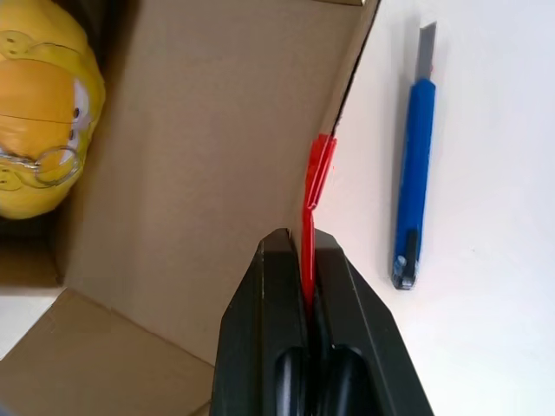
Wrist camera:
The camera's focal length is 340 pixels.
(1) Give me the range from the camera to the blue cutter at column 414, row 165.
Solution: About 20 centimeters.
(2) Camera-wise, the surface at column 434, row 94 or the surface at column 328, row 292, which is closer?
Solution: The surface at column 328, row 292.
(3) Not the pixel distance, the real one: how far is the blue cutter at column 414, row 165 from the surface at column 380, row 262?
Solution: About 6 centimeters.
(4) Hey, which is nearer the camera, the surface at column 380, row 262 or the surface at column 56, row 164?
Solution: The surface at column 56, row 164.
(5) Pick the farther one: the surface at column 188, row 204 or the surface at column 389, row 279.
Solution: The surface at column 389, row 279.
